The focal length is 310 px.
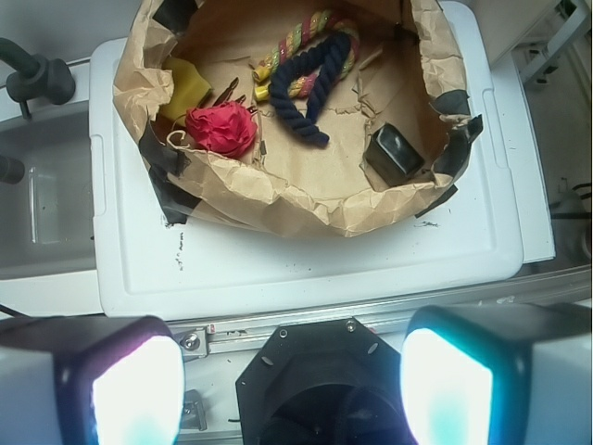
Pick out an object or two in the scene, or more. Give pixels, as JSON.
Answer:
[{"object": "blue rope", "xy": [306, 82]}, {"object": "bowl", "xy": [397, 154]}]

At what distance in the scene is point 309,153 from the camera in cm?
29.2

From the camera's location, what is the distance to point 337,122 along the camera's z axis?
0.965 feet
